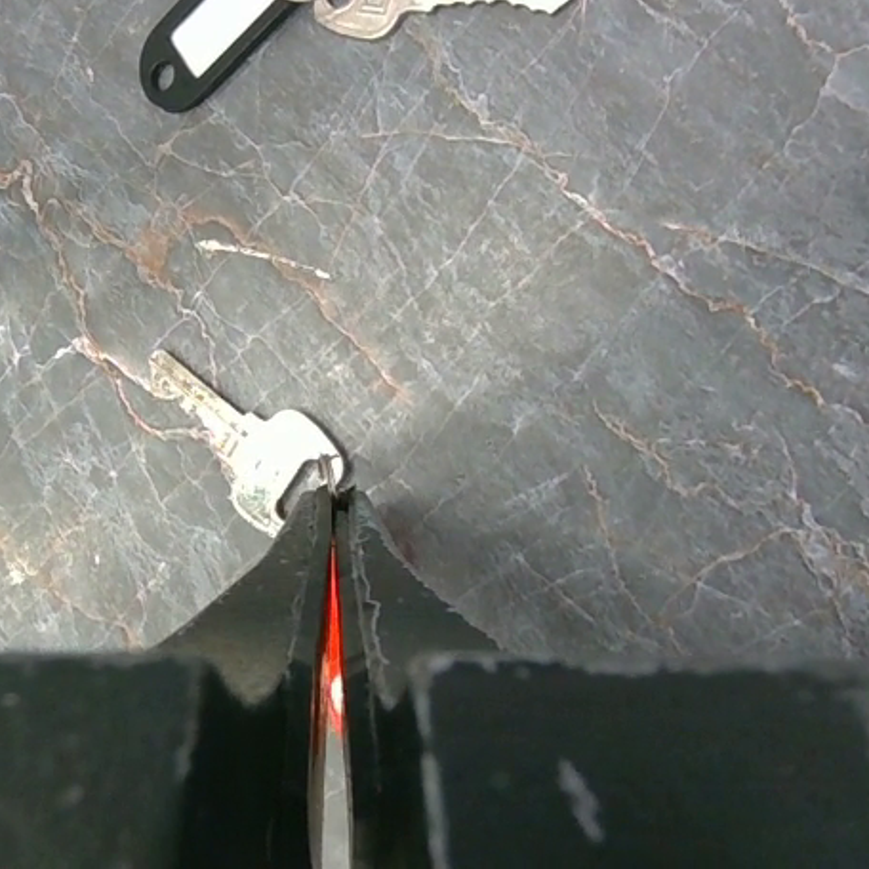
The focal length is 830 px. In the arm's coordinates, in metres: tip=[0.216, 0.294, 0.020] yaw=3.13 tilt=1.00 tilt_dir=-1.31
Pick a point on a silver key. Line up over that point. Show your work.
Silver key: at (265, 448)
Where the gripper would land: (361, 503)
Offset right in the picture ~ -0.021 m
Offset up in the picture ~ 0.011 m
Picture right, in the arm's axes = (cos(yaw), sin(yaw)) = (cos(3.13), sin(3.13)) = (-1.000, 0.012)
Picture up, in the arm's axes = (-sin(yaw), cos(yaw)) = (-0.012, -1.000)
Move = offset right * picture right + offset up * picture up = -0.021 * (-1.000, 0.012) + 0.011 * (-0.012, -1.000) = (0.021, -0.011) m
Goal = tip + move = (0.216, 0.294) + (0.021, -0.011) = (0.237, 0.283) m
Distance to move = sqrt(0.021**2 + (-0.011)**2) = 0.024 m
Lined up before the move (within 0.02 m)? 0.024 >= 0.02, so no
